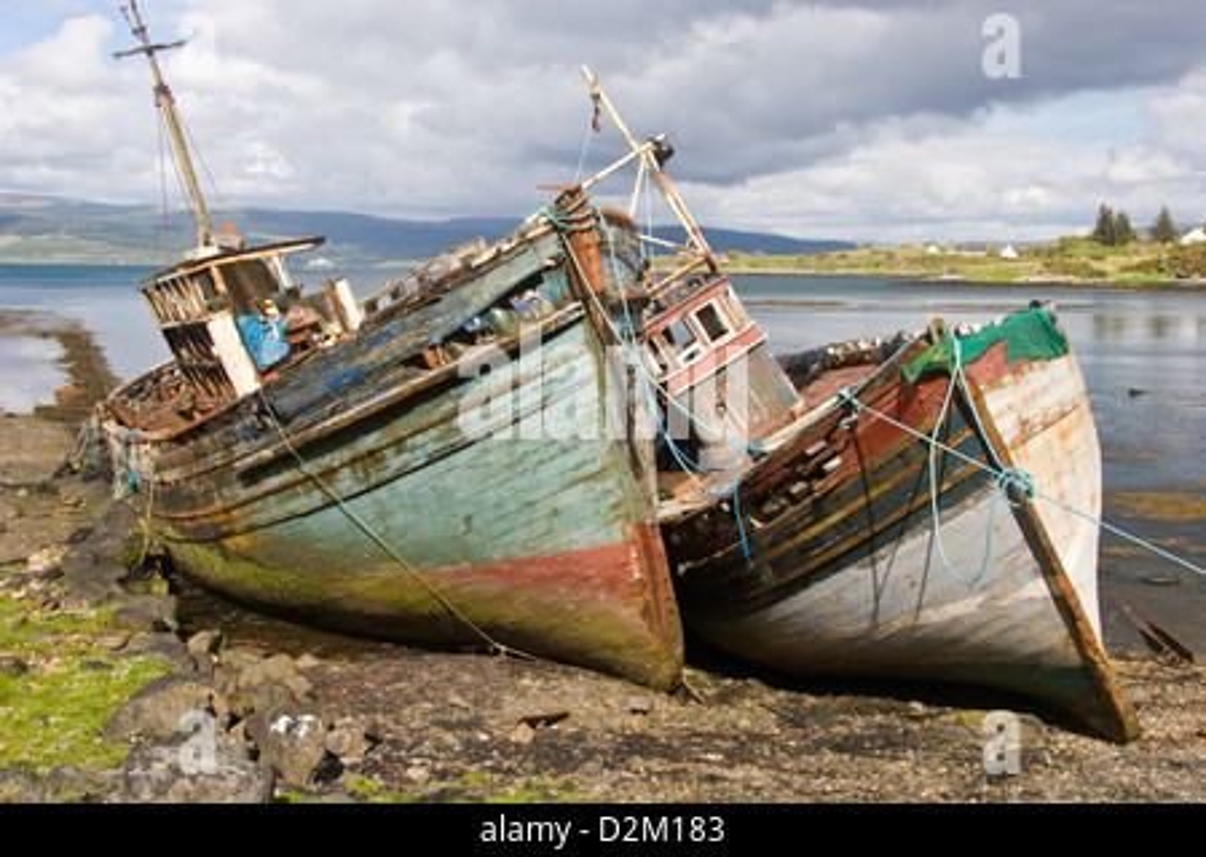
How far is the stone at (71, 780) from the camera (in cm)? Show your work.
Endpoints: (42, 783), (93, 783)
Physical size ~ 34.5 cm
Size in pixels = 93 - 42 = 51 px
Focal length ~ 880 px
Depth = focal length * physical size / size in pixels = 880 * 34.5 / 51 = 595.3 cm
